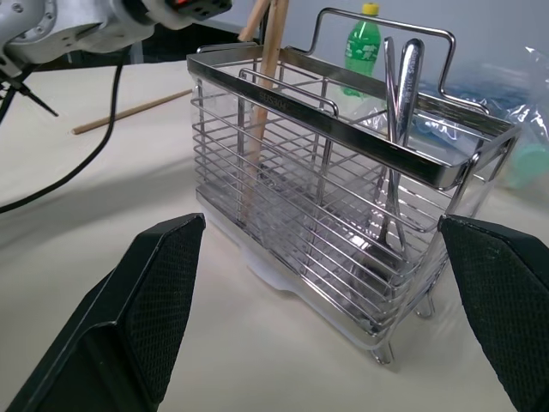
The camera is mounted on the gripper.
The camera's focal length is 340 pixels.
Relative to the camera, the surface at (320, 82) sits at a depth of 25.6 cm.
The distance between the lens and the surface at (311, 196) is 21.5 cm.
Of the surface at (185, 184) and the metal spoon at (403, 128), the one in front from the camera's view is the metal spoon at (403, 128).
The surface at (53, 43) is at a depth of 24.7 cm.
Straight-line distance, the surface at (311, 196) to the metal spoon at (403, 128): 7.0 cm.
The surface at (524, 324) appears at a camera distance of 6.6 cm.
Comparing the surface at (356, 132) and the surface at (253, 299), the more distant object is the surface at (253, 299).
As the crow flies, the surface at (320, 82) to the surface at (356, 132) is 11.7 cm.
